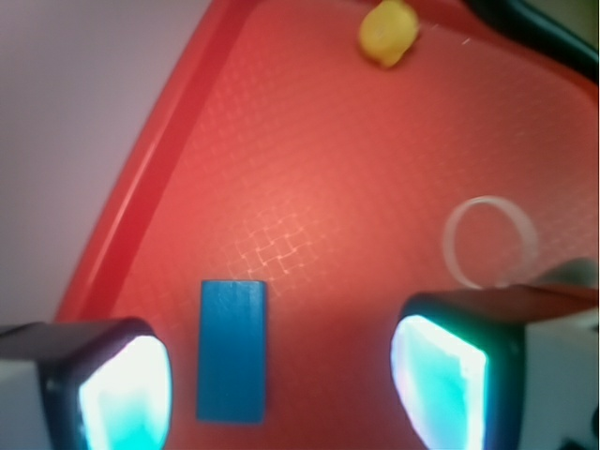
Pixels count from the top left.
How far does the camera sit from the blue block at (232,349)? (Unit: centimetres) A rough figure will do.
13
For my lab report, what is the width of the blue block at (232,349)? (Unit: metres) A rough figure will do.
0.03
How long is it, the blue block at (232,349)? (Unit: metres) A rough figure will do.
0.06
